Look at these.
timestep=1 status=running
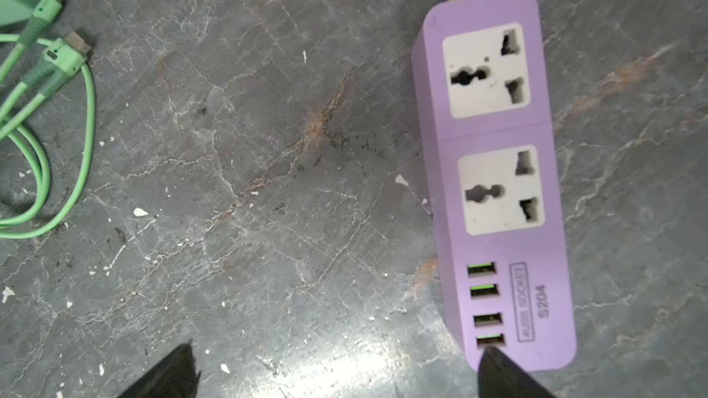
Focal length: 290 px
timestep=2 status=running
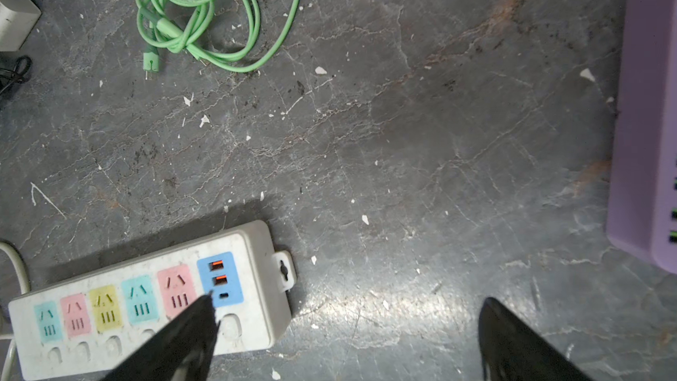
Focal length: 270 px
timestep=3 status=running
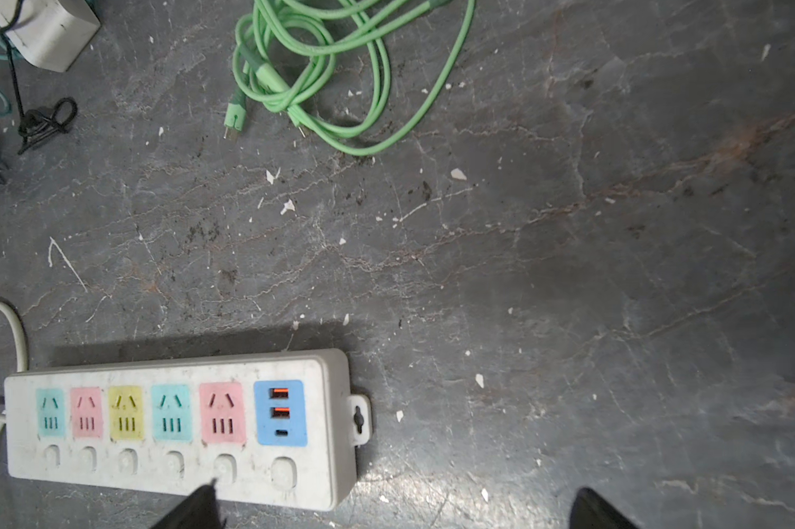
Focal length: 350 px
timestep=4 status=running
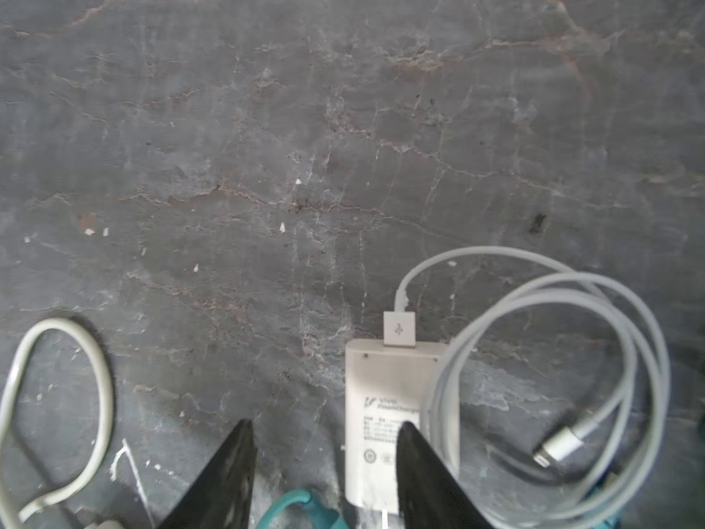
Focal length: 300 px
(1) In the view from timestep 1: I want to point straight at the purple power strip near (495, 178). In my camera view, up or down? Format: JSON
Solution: {"value": "up"}
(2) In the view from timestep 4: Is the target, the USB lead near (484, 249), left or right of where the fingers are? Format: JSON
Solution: {"value": "right"}
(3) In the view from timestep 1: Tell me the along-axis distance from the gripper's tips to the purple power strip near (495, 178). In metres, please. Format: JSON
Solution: {"value_m": 0.054}
